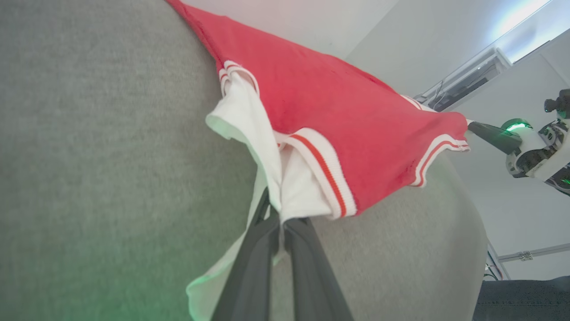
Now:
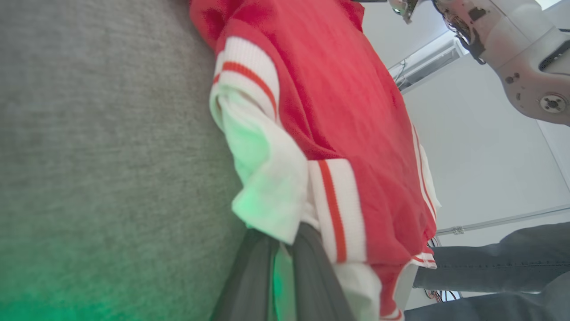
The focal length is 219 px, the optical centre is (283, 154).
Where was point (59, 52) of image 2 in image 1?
out of view
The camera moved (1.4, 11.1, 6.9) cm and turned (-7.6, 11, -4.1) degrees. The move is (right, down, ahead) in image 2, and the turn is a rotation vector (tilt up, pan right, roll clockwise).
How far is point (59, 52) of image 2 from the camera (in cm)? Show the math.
In image 1: out of view, so can't triangulate
Depth by eye ≈ 4.8 cm
